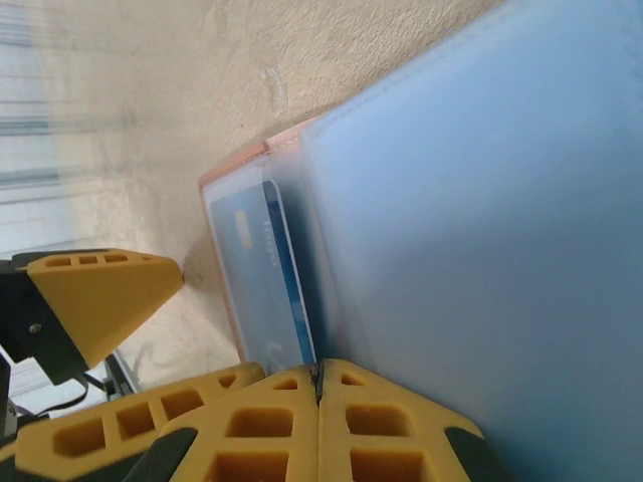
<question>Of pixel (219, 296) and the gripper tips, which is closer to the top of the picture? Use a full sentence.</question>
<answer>Pixel (219, 296) is closer to the top edge than the gripper tips.</answer>
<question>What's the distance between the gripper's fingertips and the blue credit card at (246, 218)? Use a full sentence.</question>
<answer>The gap from the gripper tips to the blue credit card at (246, 218) is around 4.9 cm.</answer>
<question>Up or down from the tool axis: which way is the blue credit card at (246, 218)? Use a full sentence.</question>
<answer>For pointing at the blue credit card at (246, 218), the required vertical shift in the gripper frame is up.</answer>
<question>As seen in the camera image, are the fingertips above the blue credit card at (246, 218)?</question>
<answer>No.</answer>
